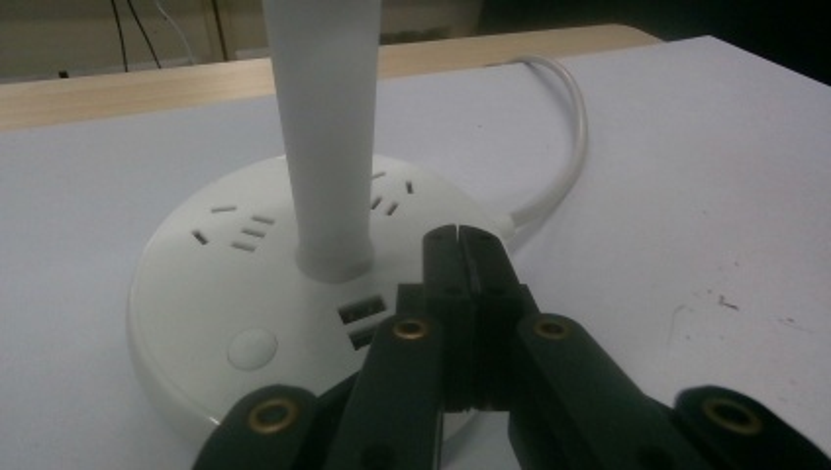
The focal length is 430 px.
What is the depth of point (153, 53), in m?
1.106
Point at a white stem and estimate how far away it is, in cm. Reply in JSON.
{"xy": [324, 128], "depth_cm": 9.2}
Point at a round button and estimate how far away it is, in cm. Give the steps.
Location: (253, 347)
Edge pixels: (228, 349), (275, 349)
Apparent size = 275 - 228 = 47 px
Physical size ≈ 1.2 cm
Distance = focal length · physical size / apparent size = 430 · 1.2 / 47 = 11.0 cm
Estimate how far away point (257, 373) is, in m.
0.103
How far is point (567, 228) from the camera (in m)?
0.198
